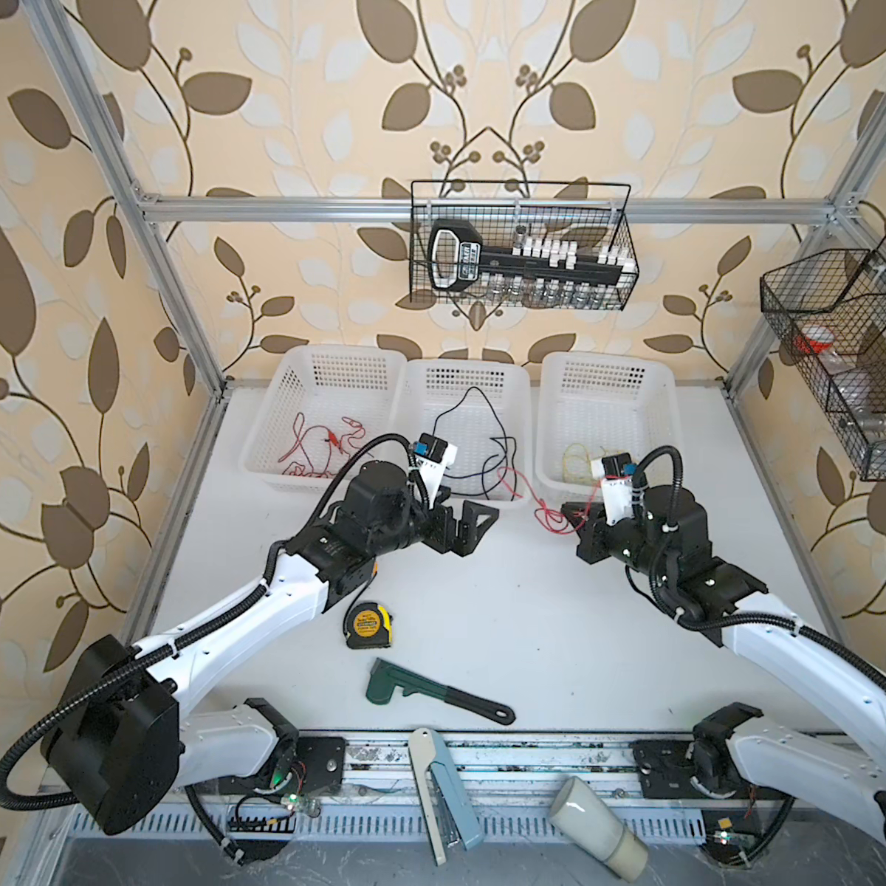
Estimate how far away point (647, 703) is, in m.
0.807
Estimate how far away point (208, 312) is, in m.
1.124
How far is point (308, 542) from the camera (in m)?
0.597
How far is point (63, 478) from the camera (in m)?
0.781
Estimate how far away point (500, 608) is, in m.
0.908
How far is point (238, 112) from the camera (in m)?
0.832
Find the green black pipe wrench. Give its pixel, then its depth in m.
(387, 678), 0.818 m
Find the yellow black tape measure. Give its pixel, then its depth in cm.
(371, 625), 85.2 cm
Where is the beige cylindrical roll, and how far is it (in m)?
(574, 810), 0.671 m
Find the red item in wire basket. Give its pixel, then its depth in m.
(814, 340), 0.818 m
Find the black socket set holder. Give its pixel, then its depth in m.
(458, 256), 0.853 m
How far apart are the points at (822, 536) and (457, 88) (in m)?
0.979
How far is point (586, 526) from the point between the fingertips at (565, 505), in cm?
10.7
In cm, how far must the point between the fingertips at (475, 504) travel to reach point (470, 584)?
21.7
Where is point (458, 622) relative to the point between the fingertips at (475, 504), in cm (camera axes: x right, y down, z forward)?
-2.2, 20.1, 9.6
